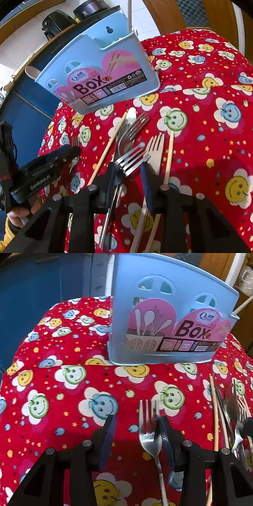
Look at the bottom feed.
Between the light blue utensil box at (168, 311) and pixel (153, 484), the one lying at greater depth is the light blue utensil box at (168, 311).
A string stretched from the light blue utensil box at (168, 311) to the metal fork at (149, 430) would measure 0.120 m.
In this photo, of pixel (59, 477) and the red smiley tablecloth at (62, 388), the one closer to the camera is pixel (59, 477).
Relative to the camera, pixel (172, 339) is deeper than pixel (177, 320) by 0.024 m.
The distance from the camera to the metal fork at (149, 430) comes out to 0.117 m.
Pixel (55, 358) has a depth from the camera of 0.172 m.
As for pixel (237, 352) and pixel (57, 417), the farther away is pixel (237, 352).
